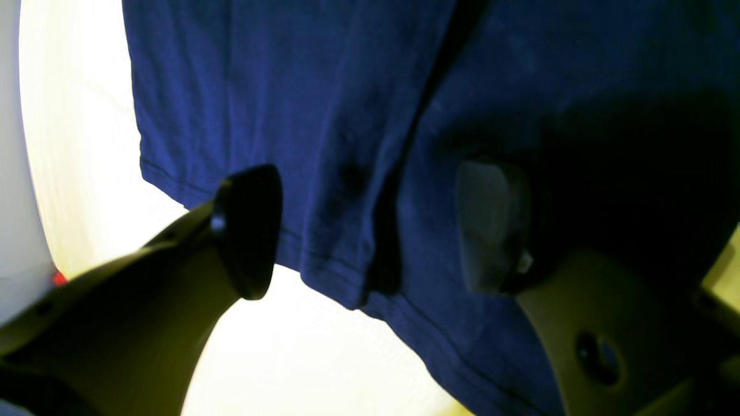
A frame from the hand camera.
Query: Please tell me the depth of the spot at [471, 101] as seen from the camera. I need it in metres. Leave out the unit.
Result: 0.098
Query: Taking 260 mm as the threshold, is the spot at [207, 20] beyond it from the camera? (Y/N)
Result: N.
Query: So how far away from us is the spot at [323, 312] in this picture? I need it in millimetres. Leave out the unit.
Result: 197
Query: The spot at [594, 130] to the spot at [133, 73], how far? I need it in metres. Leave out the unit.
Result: 0.297
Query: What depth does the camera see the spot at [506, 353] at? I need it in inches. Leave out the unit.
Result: 4.5
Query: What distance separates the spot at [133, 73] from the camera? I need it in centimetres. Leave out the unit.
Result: 23.5
